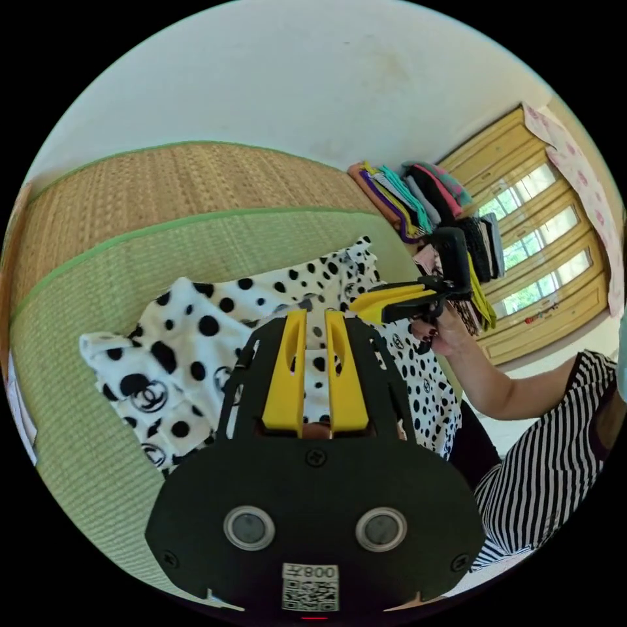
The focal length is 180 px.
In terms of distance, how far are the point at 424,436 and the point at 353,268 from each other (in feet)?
1.42

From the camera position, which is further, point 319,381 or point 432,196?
point 432,196

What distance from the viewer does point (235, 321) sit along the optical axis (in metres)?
0.21

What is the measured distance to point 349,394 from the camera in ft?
0.24

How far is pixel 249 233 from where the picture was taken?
0.28 meters

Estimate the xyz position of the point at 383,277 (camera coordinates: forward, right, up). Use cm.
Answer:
(48.5, 18.8, 11.9)

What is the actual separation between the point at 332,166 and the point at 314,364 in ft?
2.88

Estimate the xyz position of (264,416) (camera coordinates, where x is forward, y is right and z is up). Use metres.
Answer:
(0.064, -0.020, -0.037)

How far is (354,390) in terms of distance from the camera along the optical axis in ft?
0.24

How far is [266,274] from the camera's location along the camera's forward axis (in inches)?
10.20

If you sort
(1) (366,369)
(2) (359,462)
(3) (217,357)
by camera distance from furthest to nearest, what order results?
(3) (217,357), (1) (366,369), (2) (359,462)

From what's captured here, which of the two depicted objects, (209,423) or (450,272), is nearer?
(209,423)

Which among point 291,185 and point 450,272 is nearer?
point 450,272

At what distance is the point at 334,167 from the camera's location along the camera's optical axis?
678 mm

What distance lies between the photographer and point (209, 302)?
0.627 feet

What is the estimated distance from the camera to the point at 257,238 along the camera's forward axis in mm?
283

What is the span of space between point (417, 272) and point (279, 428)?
826 mm

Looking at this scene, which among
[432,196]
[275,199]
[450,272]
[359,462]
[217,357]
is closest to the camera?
[359,462]

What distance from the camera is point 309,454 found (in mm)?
48

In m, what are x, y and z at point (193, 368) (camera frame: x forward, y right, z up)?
(0.166, -0.131, -0.051)

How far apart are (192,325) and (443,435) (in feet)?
1.94

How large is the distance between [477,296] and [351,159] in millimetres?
878

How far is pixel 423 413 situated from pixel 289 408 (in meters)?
0.45
